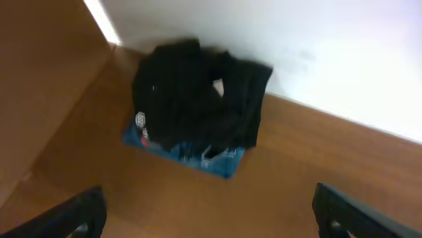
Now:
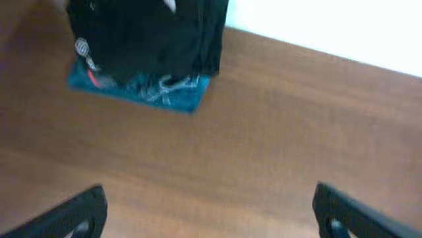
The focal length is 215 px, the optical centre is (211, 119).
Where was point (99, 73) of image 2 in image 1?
[150, 139]
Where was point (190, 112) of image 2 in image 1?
[226, 177]
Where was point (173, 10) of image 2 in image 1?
[221, 97]
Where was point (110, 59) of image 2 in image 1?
[162, 133]
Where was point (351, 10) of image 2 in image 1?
[392, 98]
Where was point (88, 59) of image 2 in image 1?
[144, 130]
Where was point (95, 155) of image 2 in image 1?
[137, 208]
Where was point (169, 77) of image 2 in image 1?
[210, 146]
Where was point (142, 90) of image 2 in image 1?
[185, 157]
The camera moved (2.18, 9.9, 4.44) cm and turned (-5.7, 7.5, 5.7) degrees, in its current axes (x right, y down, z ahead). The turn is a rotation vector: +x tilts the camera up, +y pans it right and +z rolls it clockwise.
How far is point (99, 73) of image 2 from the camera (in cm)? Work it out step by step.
Same point in image 1: (150, 139)
Lens distortion: small
Corrected for the turn = (150, 139) rotated by (5.7, -7.5, -5.7) degrees = (120, 126)
Shift in y = 126 - 73 = 53 px
Pixels from centre = 126 - 119 = 7 px
Depth = (focal length × move down - pixels from centre × move ahead) / shift = (215 × 9.9 - 7 × 4.44) / 53 = (2128.5 - 31.08) / 53 = 2097.42 / 53 = 39.6 cm
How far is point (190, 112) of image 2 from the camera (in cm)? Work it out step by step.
Same point in image 1: (226, 177)
Lens distortion: small
Corrected for the turn = (226, 177) rotated by (5.7, -7.5, -5.7) degrees = (202, 154)
Shift in y = 154 - 112 = 42 px
Pixels from centre = 154 - 119 = 35 px
Depth = (focal length × move down - pixels from centre × move ahead) / shift = (215 × 9.9 - 35 × 4.44) / 42 = (2128.5 - 155.4) / 42 = 1973.1 / 42 = 47.0 cm
